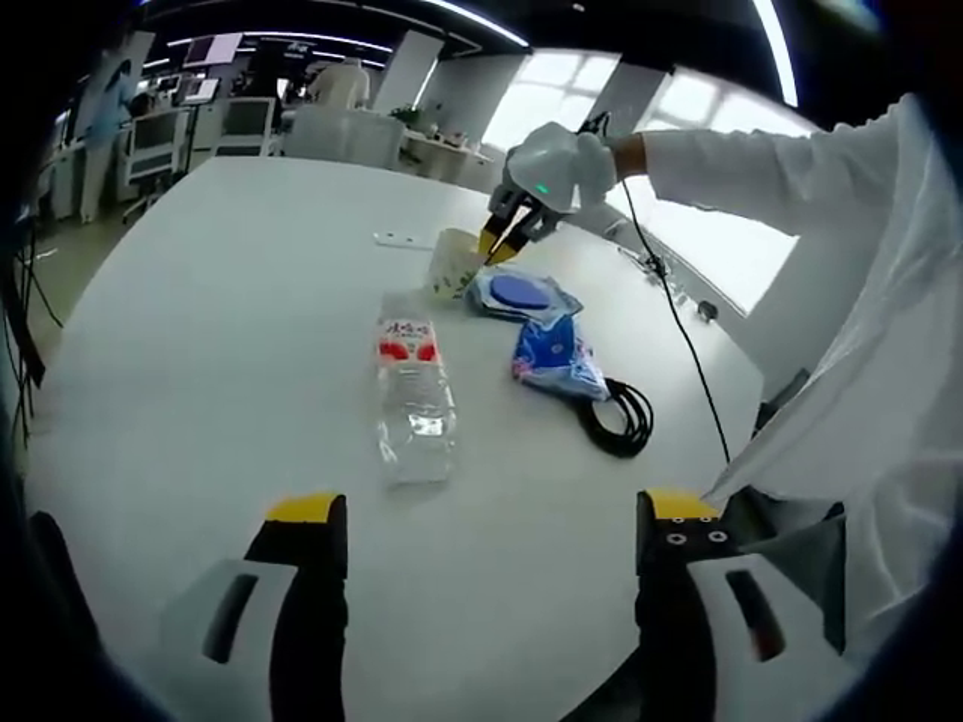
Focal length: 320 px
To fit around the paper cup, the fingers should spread 54 mm.
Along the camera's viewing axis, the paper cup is 339 mm out.
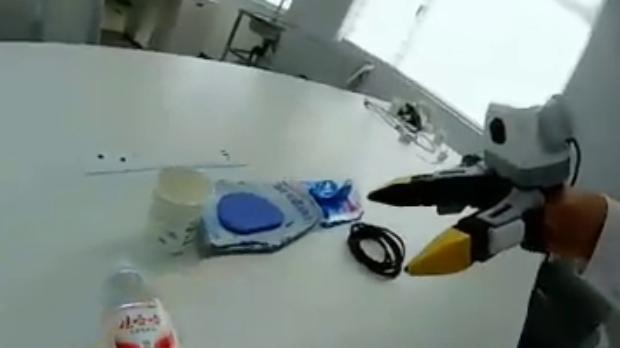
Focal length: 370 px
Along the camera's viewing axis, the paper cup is 387 mm out.
